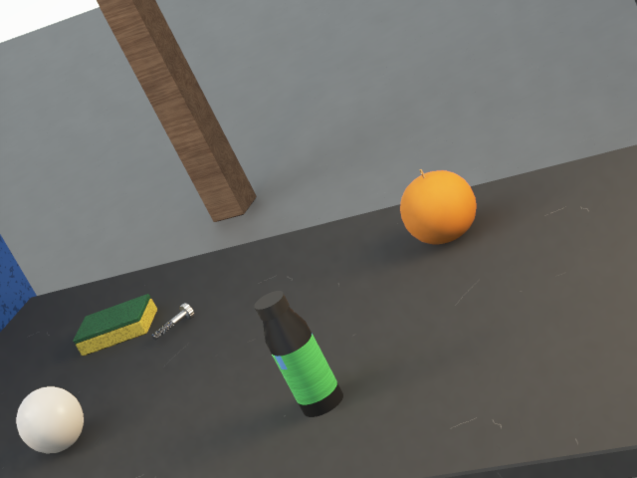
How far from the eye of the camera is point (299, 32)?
520.5cm

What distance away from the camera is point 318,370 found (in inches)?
58.30

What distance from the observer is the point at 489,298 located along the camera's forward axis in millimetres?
1551

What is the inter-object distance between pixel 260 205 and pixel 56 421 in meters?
2.328

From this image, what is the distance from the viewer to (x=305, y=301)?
5.698ft

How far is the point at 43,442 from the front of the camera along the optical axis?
164.3cm

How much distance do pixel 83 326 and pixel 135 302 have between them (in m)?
0.070

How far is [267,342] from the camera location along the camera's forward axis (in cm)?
147.6

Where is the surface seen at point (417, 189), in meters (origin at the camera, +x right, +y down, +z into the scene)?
(0.105, -0.052, 1.676)

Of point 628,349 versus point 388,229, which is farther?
point 388,229

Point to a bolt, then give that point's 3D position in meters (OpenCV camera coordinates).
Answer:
[183, 314], at (-0.155, 0.086, 1.826)

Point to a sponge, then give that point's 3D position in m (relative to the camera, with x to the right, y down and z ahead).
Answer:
(115, 325), at (-0.236, 0.100, 1.852)

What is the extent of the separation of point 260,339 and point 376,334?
165 millimetres

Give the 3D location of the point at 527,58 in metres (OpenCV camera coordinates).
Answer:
(0.529, -0.458, 4.027)

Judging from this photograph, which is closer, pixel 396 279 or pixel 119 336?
pixel 396 279

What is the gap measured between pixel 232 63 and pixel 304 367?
3.835m

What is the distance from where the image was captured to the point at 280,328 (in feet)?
4.798

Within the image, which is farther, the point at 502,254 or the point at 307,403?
the point at 502,254

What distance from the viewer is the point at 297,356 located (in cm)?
146.9
